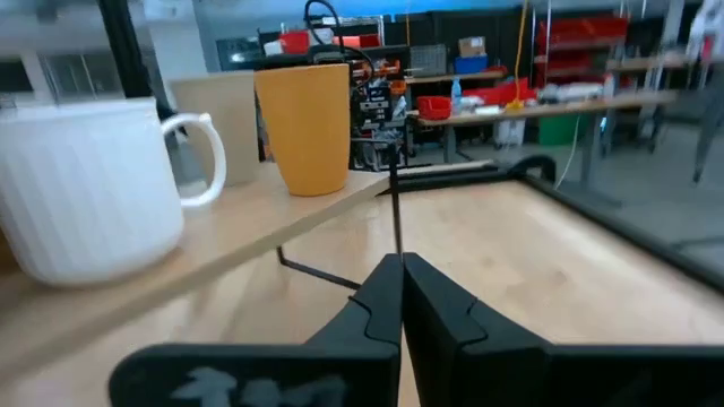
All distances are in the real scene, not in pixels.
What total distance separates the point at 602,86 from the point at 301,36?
2.124m

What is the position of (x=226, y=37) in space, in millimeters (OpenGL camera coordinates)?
(-1715, 2110, -4563)

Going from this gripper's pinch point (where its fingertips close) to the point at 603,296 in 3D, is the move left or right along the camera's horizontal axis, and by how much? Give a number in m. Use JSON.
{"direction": "right", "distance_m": 0.241}

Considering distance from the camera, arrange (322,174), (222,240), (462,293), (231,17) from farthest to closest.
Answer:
(231,17) > (322,174) > (222,240) > (462,293)

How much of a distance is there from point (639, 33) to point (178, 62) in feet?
17.409

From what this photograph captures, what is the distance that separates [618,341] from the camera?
320 mm

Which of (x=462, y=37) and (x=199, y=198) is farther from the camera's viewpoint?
(x=462, y=37)

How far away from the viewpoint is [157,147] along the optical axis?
204mm

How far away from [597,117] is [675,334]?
294.0cm

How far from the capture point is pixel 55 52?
3.796 m

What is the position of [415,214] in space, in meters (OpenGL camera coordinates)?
(0.092, -0.015, -0.647)

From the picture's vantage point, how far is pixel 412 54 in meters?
4.434

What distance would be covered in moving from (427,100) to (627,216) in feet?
5.052

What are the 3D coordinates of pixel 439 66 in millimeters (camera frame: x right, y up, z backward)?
(934, 1718, -4483)

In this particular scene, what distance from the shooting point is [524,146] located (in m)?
4.441

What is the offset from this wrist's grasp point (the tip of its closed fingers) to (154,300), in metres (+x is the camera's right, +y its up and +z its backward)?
(-0.119, -0.031, -0.080)

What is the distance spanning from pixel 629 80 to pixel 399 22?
256.9cm

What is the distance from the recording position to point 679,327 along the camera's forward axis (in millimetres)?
328

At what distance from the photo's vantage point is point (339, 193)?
0.315 m

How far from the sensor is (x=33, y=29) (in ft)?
12.131

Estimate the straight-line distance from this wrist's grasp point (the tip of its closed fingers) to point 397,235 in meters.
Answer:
0.267

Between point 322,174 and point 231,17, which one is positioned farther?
point 231,17

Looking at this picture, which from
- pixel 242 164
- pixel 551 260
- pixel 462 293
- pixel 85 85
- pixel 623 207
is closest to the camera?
pixel 462 293

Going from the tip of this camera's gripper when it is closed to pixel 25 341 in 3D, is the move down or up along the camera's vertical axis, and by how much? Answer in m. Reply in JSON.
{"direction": "down", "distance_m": 0.040}

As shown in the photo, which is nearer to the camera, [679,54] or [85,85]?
[679,54]

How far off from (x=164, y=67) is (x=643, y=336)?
549.5 centimetres

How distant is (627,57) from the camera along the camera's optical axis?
143.04 inches
